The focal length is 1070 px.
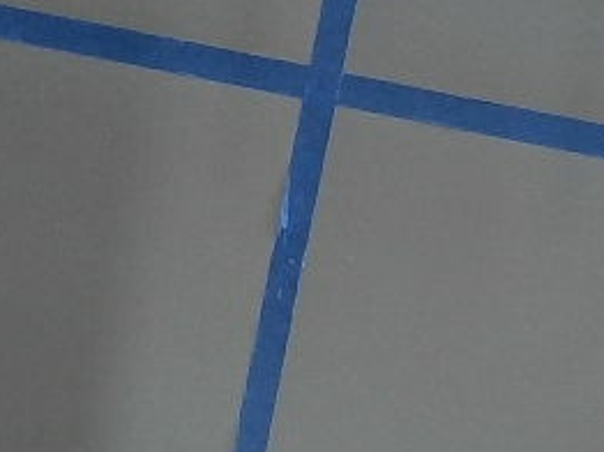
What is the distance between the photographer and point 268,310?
32.2 cm

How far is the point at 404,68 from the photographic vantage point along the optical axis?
32.0 centimetres

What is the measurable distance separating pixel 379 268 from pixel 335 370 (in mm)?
34

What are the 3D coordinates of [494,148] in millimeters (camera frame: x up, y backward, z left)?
(23, -322, -58)

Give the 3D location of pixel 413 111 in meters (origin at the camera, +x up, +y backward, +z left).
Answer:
(0.034, -0.321, -0.034)

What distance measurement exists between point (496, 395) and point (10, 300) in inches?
5.92

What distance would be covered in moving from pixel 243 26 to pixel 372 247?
0.251 feet

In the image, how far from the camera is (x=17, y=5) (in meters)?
0.316

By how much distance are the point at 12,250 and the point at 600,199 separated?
178 mm

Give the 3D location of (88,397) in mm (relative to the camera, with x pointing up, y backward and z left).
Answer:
(-52, -322, 65)

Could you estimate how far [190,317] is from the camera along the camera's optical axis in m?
0.322

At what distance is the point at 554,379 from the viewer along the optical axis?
326 mm

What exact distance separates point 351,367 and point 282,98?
84mm

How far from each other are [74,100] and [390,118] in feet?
0.309

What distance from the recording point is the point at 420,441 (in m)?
0.326

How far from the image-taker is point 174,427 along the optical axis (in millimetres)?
323

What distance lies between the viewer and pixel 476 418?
12.83 inches

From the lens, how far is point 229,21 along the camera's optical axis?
0.318m
